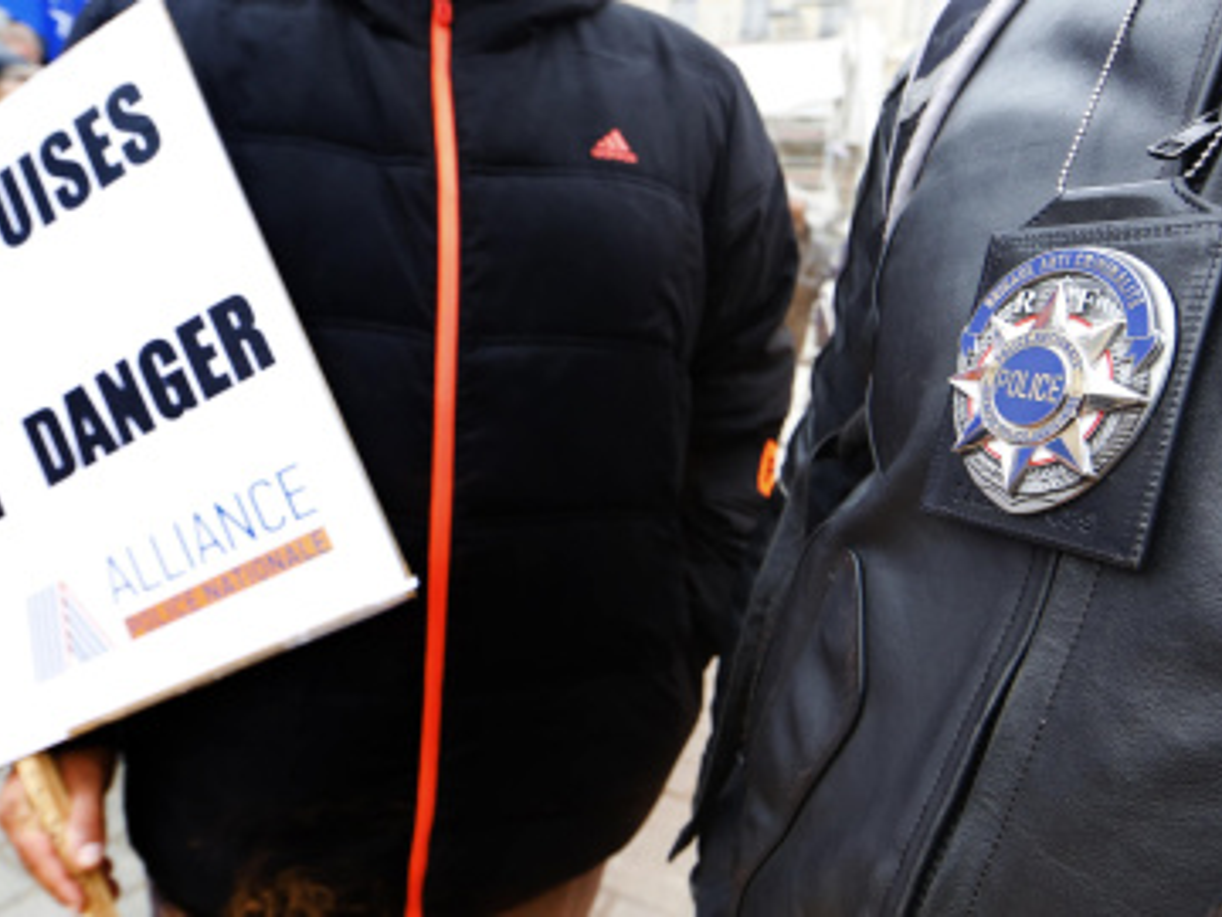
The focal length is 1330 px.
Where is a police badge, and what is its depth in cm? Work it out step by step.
Position in the image: (1081, 368)
Endpoints: (1013, 534), (1159, 181)
Apparent size = √((1159 - 1013)² + (534 - 181)²) = 382 px
Physical size ≈ 11.0 cm
Depth = focal length × physical size / apparent size = 1330 × 11.0 / 382 = 38.3 cm
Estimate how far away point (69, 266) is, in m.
0.550
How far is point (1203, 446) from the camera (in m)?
0.358
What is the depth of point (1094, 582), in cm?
37.7
